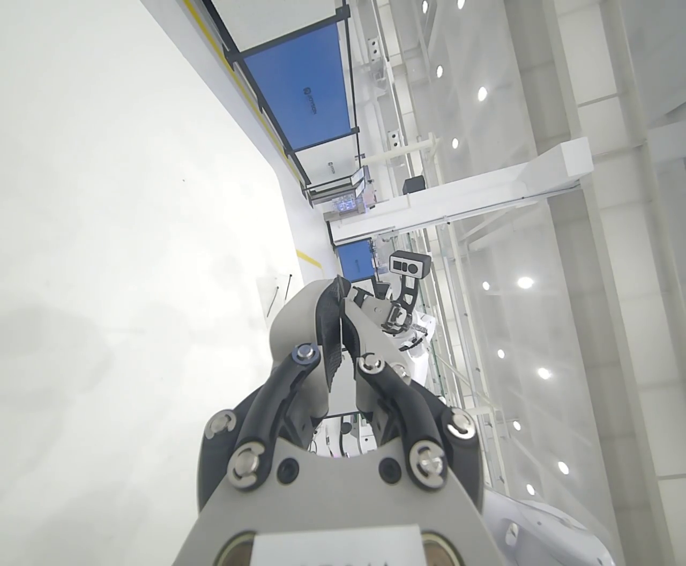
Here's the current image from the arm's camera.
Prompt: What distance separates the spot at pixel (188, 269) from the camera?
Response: Its depth is about 28.0 cm.

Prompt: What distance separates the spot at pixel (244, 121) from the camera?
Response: Its depth is about 176.3 cm.

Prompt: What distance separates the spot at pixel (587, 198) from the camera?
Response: Its depth is about 259.2 cm.

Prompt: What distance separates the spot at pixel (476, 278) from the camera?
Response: Its depth is about 469.2 cm.

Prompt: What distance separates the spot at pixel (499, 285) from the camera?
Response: Its depth is about 413.9 cm.

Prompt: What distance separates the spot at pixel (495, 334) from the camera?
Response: Its depth is about 444.7 cm.

